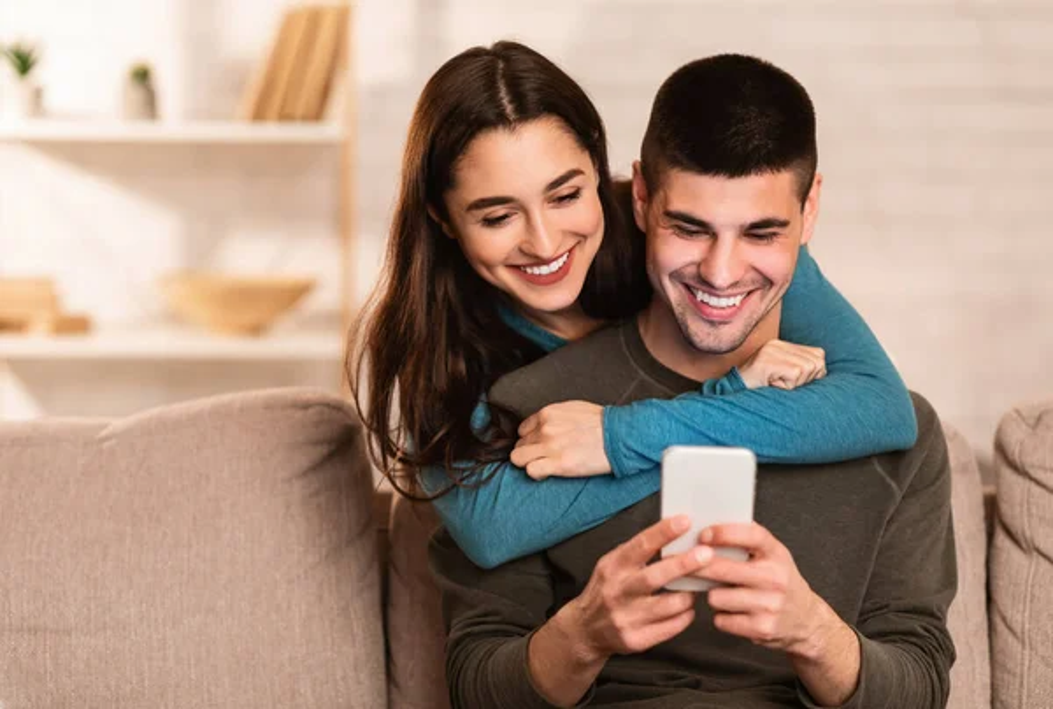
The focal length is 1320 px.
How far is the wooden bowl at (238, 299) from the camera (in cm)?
325.2
